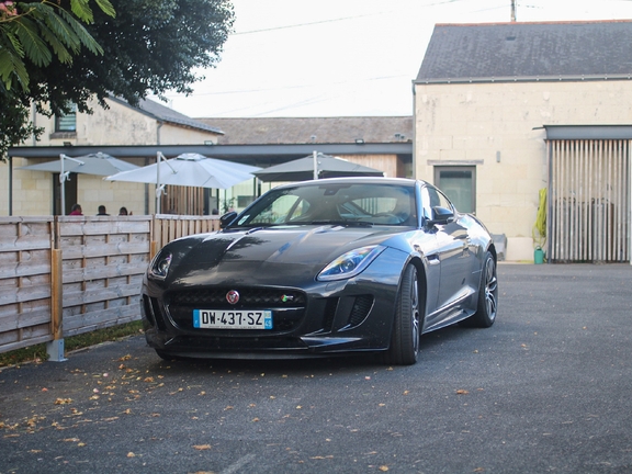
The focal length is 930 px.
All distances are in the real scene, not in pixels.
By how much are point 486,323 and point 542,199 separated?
51.4ft

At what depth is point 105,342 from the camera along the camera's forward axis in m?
8.34

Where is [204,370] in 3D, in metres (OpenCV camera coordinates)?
(-0.76, 0.92, 6.41)

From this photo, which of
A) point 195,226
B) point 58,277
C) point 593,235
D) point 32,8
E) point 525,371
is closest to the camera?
point 32,8

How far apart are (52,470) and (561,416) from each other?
8.26ft

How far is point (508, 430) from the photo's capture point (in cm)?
448

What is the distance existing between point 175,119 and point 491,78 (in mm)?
13744

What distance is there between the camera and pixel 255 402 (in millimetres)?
5257

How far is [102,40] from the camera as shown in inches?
487

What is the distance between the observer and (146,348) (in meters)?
7.77

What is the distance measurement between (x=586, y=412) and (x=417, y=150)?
66.9 ft

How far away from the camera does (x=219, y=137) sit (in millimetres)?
42881

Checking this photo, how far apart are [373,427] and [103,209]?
18746 mm

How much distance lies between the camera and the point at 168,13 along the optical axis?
39.7 feet

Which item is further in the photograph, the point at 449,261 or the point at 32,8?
the point at 449,261

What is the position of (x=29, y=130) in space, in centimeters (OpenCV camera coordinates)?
(-526, -196, 1717)

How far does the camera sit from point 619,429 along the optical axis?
4488mm

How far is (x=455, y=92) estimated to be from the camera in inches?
981

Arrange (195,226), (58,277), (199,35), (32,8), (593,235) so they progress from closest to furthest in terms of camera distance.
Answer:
(32,8)
(58,277)
(195,226)
(199,35)
(593,235)

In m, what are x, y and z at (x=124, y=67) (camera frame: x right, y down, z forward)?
(-2.67, -2.37, 13.05)

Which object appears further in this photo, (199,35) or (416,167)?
(416,167)

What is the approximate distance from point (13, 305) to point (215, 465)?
11.3 feet

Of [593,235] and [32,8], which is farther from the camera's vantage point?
[593,235]
